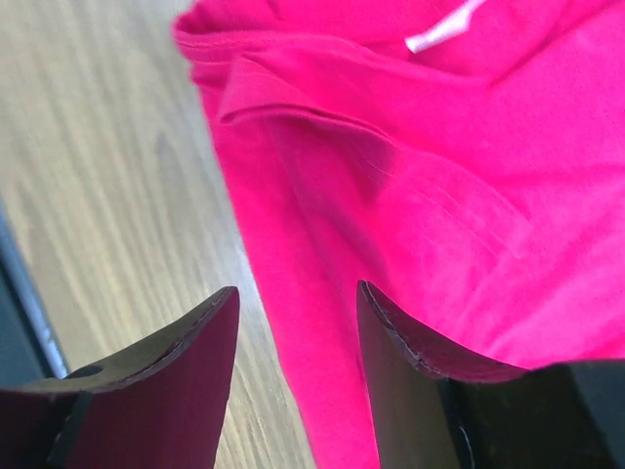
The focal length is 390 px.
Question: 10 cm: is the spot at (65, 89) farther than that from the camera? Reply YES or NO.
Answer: YES

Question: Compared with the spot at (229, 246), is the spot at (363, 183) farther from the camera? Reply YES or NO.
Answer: NO

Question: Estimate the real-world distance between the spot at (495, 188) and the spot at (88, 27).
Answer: It's about 21.7 cm.

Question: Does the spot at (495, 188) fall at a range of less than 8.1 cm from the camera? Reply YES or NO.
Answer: NO

